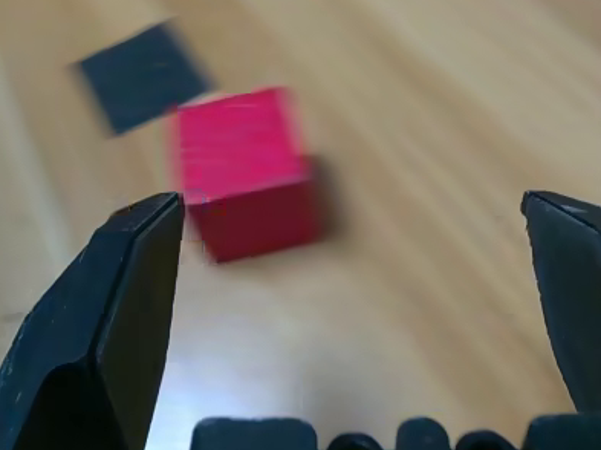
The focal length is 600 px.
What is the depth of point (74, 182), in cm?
23.5
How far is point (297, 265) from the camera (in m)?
0.20
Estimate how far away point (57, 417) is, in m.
0.08
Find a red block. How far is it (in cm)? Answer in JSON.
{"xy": [243, 164], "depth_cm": 17.9}
